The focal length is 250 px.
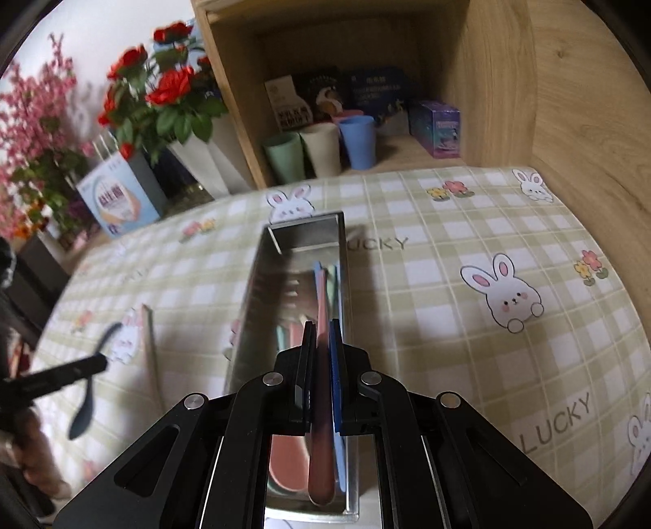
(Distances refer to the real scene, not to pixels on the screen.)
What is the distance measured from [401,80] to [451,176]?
1.135ft

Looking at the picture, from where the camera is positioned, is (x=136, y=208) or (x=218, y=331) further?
(x=136, y=208)

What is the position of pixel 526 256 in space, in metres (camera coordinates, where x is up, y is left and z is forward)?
(0.016, -0.244, 0.225)

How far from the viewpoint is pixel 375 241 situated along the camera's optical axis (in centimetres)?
29.4

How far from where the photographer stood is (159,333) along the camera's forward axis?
26.4 cm

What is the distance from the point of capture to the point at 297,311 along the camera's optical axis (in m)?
0.248

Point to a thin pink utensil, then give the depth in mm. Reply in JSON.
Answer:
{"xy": [322, 407], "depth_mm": 78}

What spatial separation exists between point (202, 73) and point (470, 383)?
1.967ft

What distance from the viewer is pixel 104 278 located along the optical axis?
406 millimetres

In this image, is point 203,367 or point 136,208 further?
point 136,208

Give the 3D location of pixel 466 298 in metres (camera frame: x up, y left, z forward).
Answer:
(-0.027, -0.141, 0.213)

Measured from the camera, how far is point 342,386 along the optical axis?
0.240 ft

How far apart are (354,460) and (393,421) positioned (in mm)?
92

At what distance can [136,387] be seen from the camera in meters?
0.213

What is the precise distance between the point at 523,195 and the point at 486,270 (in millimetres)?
211

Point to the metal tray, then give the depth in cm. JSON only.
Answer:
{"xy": [248, 309], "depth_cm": 21.4}

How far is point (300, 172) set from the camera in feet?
1.511

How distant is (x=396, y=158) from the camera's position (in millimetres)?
498
